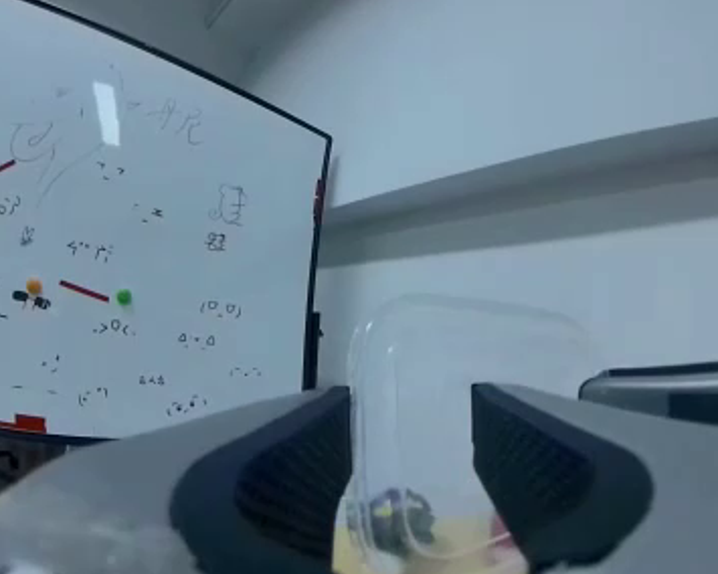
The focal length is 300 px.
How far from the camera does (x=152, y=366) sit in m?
0.591

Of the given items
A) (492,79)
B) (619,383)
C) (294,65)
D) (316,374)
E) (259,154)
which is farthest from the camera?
(294,65)

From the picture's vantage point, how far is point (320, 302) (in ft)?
3.813

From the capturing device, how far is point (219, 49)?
1.804 meters

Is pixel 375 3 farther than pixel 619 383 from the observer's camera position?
Yes

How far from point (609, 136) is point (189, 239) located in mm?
902

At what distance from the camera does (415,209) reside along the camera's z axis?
89.1cm

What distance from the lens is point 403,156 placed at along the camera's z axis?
29.90 inches

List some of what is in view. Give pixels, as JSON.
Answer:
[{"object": "clear container", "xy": [460, 387]}]

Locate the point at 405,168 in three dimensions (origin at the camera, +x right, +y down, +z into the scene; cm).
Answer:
(11.8, -31.0, 74.8)

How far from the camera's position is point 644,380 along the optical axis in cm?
10.8

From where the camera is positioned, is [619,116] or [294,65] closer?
[619,116]

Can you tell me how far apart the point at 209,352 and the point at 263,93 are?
5.222ft

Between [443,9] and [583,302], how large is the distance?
100.1cm

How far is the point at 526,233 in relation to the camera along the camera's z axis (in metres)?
0.653

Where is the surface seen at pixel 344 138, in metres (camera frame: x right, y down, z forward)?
(-0.058, -0.498, 0.950)

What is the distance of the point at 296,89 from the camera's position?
1286 mm

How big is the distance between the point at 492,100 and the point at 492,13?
1.115 feet
